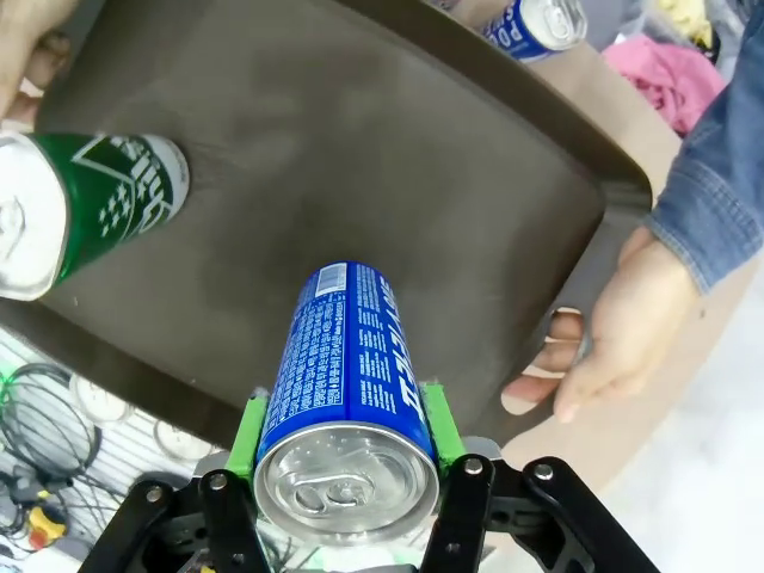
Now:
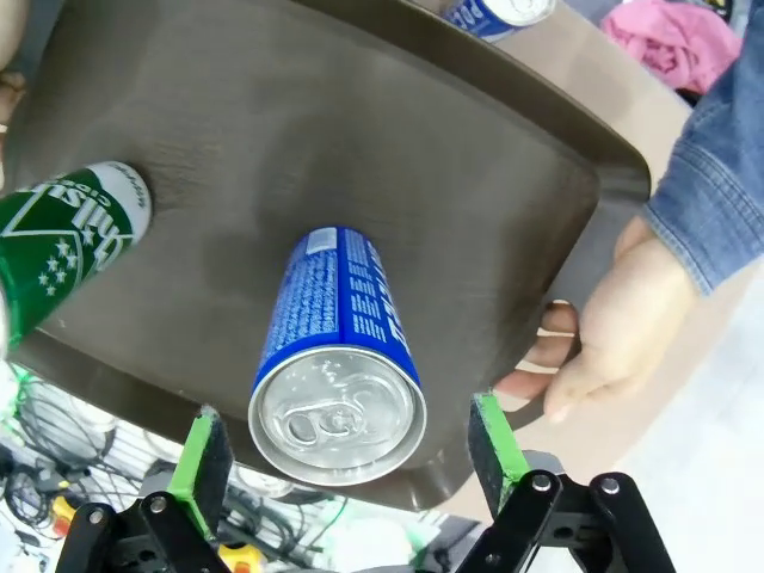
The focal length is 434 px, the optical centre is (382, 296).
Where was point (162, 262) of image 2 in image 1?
[190, 247]
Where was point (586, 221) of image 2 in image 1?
[591, 233]
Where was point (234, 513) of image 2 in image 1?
hidden
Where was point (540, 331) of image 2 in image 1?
[547, 338]
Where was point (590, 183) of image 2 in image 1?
[596, 197]
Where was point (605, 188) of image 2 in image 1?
[610, 201]
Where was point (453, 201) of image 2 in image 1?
[473, 206]
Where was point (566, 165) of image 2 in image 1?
[575, 180]
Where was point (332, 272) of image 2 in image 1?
moved
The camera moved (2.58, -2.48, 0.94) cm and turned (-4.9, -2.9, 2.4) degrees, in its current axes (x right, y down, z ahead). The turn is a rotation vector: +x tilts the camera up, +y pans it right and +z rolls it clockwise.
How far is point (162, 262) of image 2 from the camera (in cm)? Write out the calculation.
Same point in image 1: (190, 247)
Lens distortion: too large to triangulate
Depth ≈ 23.2 cm
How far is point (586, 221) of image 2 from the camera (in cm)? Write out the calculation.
Same point in image 1: (591, 233)
Lens distortion: too large to triangulate
Depth ≈ 24.8 cm
